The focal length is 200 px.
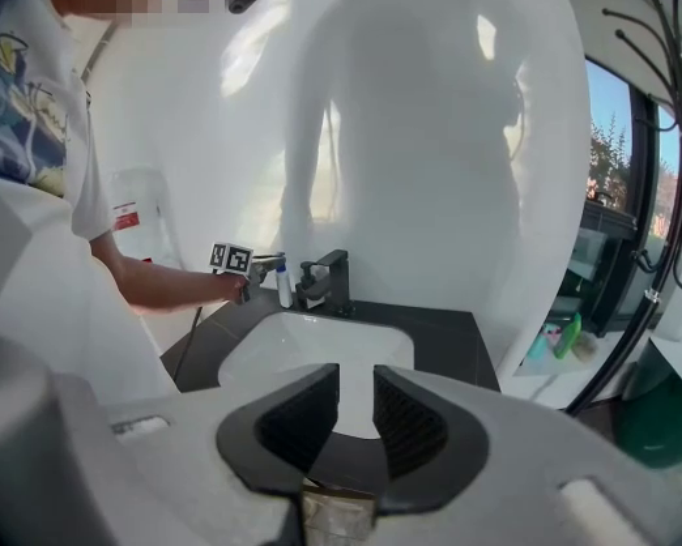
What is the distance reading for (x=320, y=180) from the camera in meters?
0.505

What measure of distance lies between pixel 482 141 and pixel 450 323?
479 mm

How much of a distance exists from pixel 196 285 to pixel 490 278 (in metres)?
0.732

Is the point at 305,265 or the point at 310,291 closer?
the point at 310,291

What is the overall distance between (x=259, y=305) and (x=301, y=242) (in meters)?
0.254

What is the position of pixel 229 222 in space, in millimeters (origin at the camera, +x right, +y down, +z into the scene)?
(-404, -178, 656)

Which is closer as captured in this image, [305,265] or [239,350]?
[239,350]

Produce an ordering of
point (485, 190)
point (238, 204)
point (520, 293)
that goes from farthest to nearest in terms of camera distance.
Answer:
point (238, 204), point (520, 293), point (485, 190)

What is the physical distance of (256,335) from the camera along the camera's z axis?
530 millimetres

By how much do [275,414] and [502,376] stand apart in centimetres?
92.5

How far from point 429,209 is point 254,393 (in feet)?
1.664

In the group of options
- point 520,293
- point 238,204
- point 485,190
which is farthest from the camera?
point 238,204

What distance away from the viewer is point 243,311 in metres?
0.609

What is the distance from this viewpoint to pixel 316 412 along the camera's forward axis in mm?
79

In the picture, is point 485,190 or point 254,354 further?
point 254,354

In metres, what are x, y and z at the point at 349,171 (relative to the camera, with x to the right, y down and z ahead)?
(0.019, -0.261, 0.473)

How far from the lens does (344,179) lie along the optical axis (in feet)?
1.594

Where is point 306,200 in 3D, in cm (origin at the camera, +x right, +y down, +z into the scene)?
(-10.1, -20.6, 54.1)

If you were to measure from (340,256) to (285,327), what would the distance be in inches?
11.29

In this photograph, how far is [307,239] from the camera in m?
0.591

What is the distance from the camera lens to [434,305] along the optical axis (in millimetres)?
554

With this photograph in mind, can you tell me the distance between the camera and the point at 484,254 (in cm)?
45.1

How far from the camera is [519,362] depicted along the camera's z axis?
543 mm
